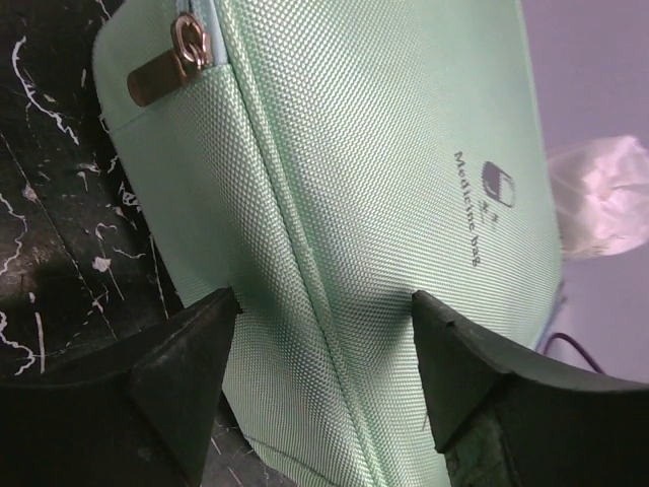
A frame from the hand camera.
Is the closest approach of the TCP's axis to the zip at column 176, row 66 within 5 centimeters? Yes or no? Answer: No.
How far forward until the jaws are level with the zip at column 176, row 66? Answer: Roughly 2.8 centimeters.
